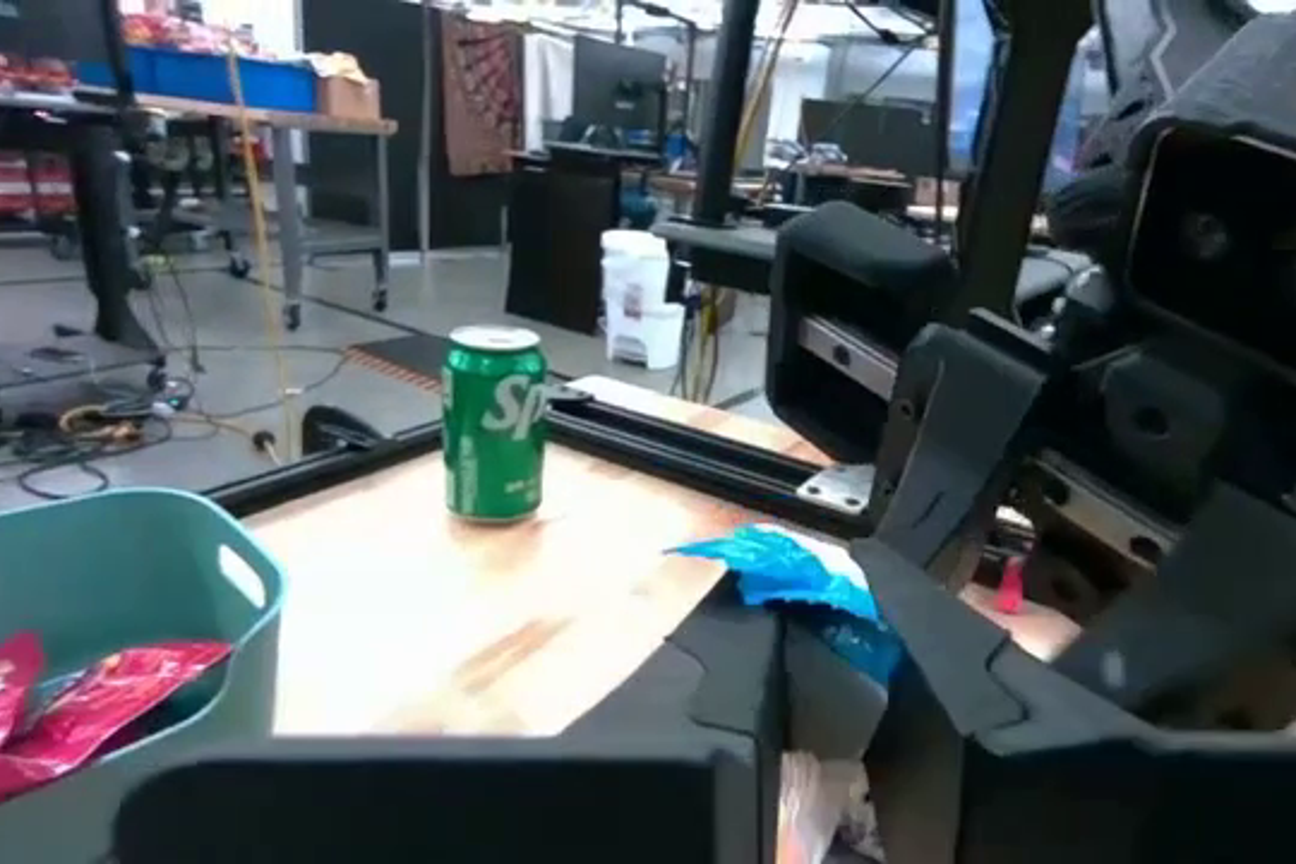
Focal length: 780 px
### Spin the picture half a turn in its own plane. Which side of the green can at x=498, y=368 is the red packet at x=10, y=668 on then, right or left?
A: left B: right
B: right

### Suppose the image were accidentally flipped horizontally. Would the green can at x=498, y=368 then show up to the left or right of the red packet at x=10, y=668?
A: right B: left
B: left

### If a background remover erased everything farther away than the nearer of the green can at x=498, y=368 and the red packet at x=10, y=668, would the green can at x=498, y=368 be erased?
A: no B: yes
B: yes

